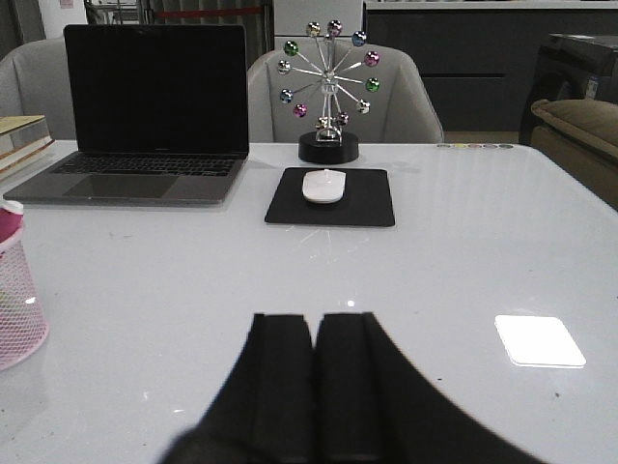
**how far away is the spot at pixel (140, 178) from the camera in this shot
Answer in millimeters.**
706 millimeters

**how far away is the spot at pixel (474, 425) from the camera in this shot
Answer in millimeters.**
79 millimeters

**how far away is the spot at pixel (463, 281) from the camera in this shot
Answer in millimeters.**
467 millimeters

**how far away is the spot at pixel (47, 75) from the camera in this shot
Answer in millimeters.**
1168 millimeters

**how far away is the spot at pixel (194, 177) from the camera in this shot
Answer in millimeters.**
709 millimeters

